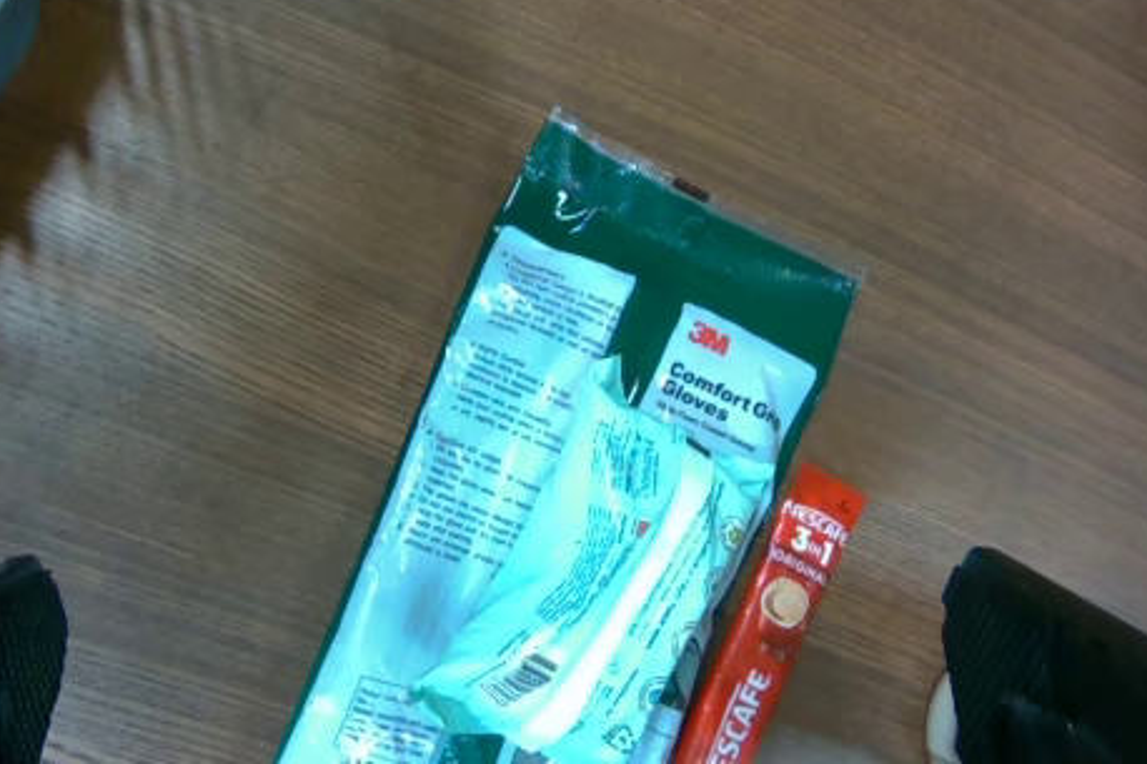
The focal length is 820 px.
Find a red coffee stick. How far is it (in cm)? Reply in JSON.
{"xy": [735, 702], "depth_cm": 28.5}
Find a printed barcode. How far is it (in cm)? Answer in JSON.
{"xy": [529, 677], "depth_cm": 24.0}
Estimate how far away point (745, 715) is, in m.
0.285
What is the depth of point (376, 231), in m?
0.294
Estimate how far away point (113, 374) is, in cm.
27.1
